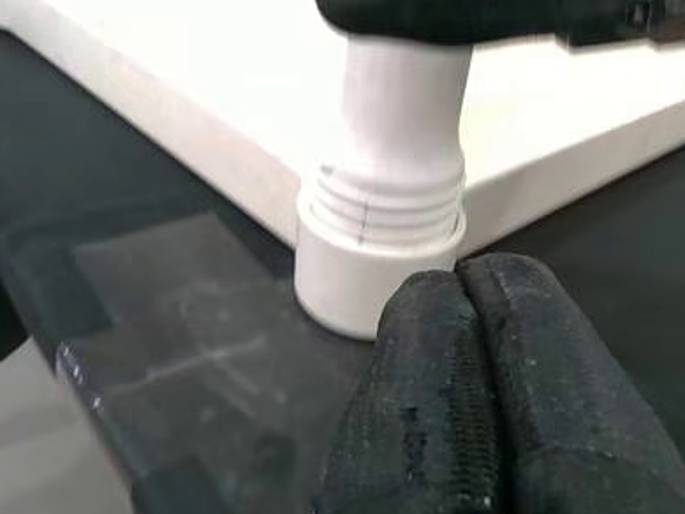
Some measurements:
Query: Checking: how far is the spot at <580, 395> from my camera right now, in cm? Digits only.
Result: 6.4
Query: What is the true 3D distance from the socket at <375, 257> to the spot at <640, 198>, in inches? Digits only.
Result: 6.9
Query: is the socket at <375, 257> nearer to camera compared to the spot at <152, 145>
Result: Yes.
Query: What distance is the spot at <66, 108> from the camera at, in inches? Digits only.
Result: 13.2
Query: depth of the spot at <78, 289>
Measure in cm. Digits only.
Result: 23.0
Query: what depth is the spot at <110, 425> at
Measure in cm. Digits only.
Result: 18.6
